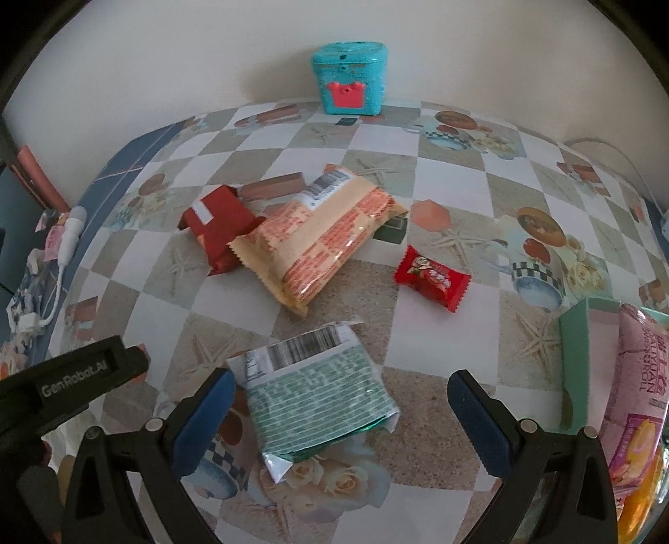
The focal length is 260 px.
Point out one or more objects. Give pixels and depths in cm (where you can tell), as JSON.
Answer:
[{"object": "small red candy", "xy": [433, 278], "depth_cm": 13.3}, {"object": "pink snack packet", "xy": [644, 389]}, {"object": "dark red packet", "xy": [220, 228], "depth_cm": 15.2}, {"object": "beige-and-orange packet", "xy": [322, 243], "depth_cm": 13.0}, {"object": "green-and-white snack packet", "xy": [322, 393], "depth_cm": 10.2}, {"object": "checked tablecloth", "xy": [418, 335], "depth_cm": 13.4}]

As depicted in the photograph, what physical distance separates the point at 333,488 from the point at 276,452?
4.0cm

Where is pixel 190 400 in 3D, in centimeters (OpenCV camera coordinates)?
(-5.3, 3.8, 7.6)

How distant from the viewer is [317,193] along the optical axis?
13.4 centimetres

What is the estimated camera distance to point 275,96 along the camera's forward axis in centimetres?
29.6

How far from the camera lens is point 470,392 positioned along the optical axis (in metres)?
0.082

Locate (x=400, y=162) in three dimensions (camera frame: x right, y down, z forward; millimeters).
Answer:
(54, -116, 199)

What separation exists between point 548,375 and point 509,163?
20.7 cm

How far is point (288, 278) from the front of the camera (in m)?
0.128

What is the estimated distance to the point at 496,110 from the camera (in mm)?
230

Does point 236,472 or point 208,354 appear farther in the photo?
point 208,354

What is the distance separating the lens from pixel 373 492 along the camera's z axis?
0.100m

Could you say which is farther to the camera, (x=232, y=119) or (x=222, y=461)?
(x=232, y=119)

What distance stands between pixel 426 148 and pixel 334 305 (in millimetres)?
180

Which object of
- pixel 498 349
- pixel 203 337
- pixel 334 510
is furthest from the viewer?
pixel 203 337

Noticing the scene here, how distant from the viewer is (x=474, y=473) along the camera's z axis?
0.097 meters

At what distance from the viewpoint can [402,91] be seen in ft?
0.839

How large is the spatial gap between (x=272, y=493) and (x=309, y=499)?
0.065ft
